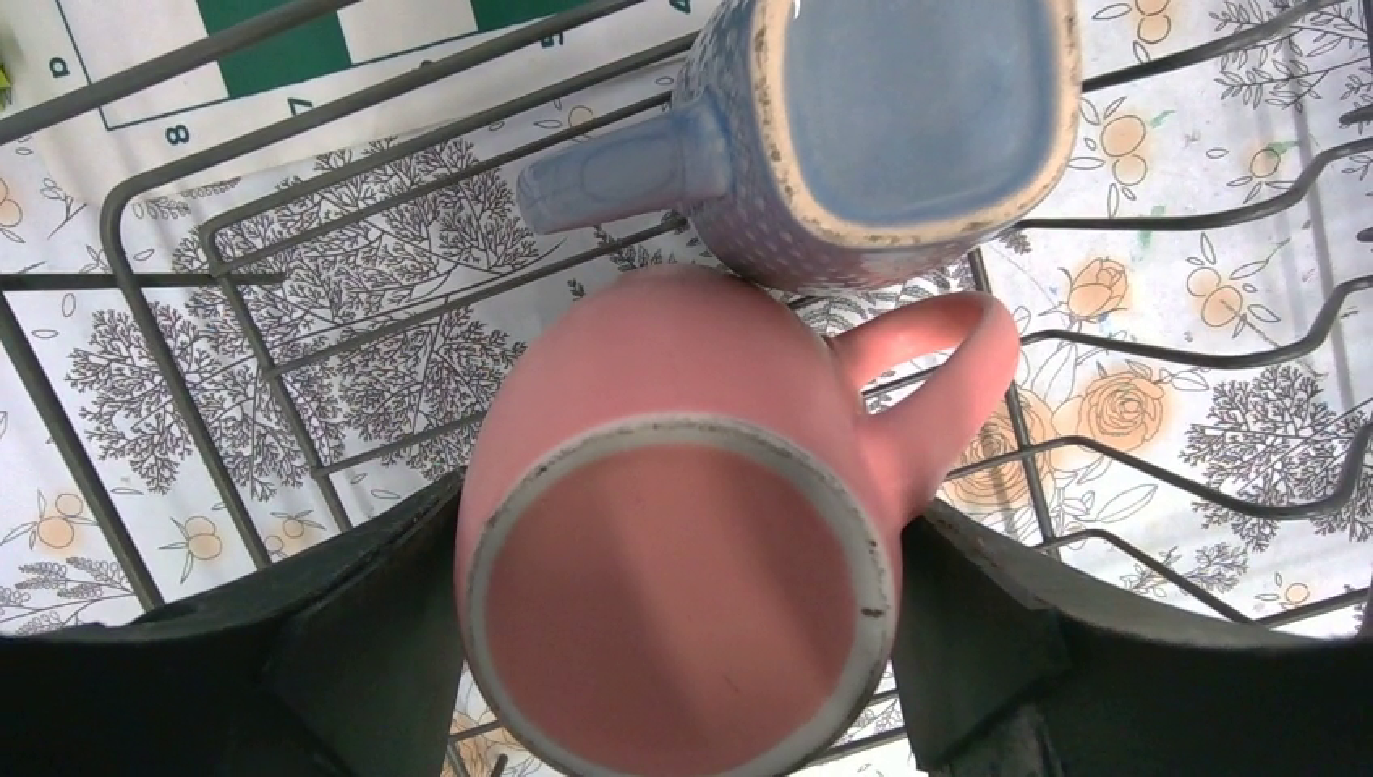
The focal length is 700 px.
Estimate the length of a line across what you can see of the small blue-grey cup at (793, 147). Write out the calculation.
Actual size: about 7.9 cm
Endpoints: (570, 147), (1072, 147)
Apparent size = 1072 - 570 = 502 px
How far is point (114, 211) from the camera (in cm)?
20.0
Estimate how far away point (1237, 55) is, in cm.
19.4
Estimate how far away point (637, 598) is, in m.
0.095
